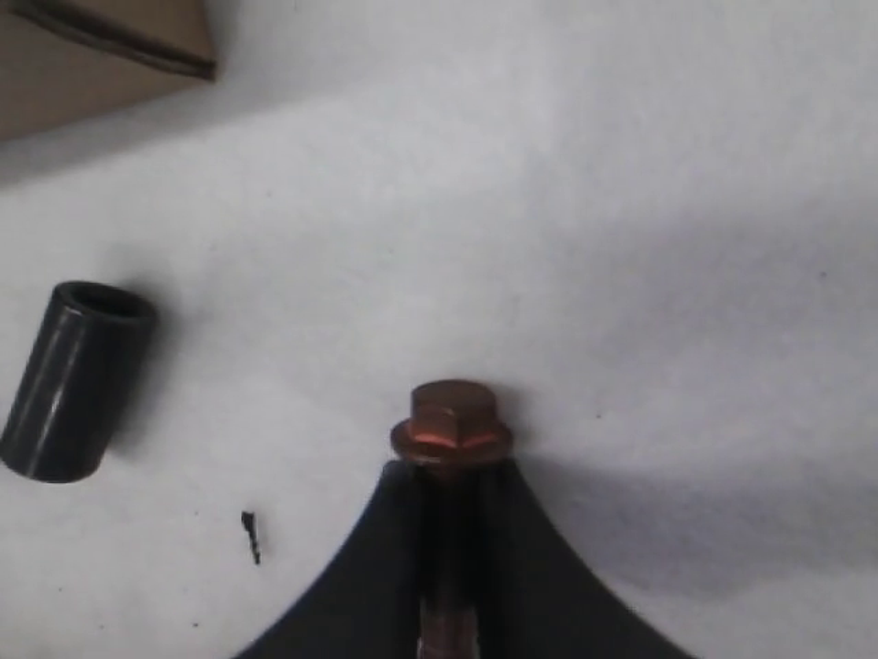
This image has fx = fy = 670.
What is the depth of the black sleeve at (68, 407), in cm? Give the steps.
Actual size ≈ 3.5 cm
Edge pixels: (42, 480), (112, 286)
Size in pixels = √((112 − 42)² + (480 − 286)²) = 206 px
Distance from the camera = focal length × actual size / size in pixels = 670 × 3.5 / 206 = 11.4 cm
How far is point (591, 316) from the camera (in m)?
0.111
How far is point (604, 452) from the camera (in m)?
0.114
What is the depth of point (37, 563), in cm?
14.3
